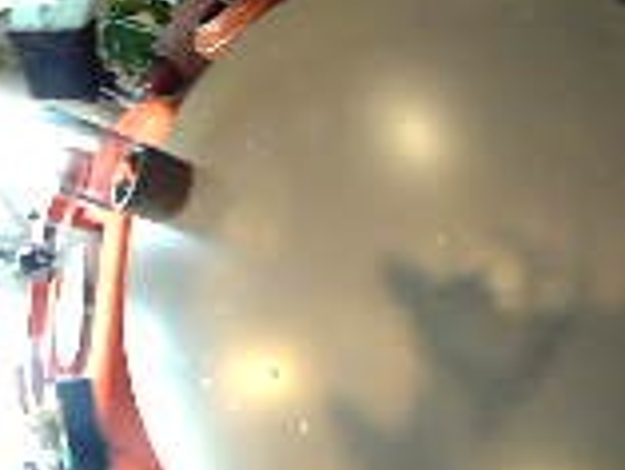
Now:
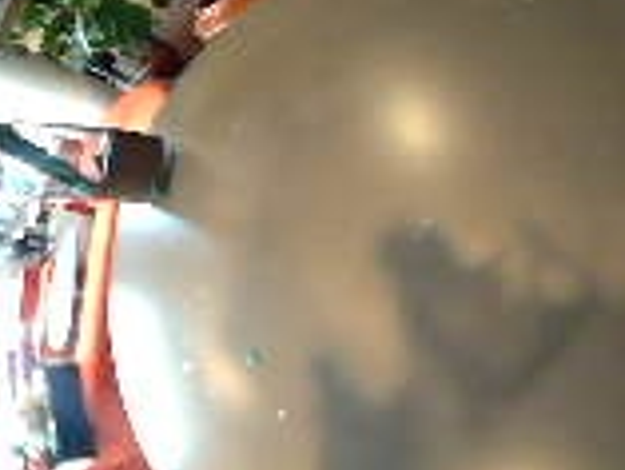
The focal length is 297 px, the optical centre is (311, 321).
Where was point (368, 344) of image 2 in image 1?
[381, 356]
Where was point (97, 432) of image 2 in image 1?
[109, 447]
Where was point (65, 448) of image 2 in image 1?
[78, 463]
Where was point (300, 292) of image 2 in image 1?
[313, 308]
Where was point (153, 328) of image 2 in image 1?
[168, 345]
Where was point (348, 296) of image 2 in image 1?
[360, 311]
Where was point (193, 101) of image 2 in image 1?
[201, 118]
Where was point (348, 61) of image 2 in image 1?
[350, 79]
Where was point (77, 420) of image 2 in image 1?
[89, 435]
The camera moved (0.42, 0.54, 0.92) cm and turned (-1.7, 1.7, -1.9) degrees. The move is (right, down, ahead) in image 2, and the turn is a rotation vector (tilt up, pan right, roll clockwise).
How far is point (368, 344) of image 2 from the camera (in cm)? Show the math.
In image 1: (381, 356)
Lens distortion: small
Corrected for the turn = (381, 356) rotated by (1.7, -1.7, 1.9) degrees = (371, 349)
Disparity in y = 349 − 344 = 5 px, too small to triangulate
Depth ≈ 23.0 cm
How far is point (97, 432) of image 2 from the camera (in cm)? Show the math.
In image 1: (109, 447)
Lens distortion: too large to triangulate
Depth ≈ 89.9 cm
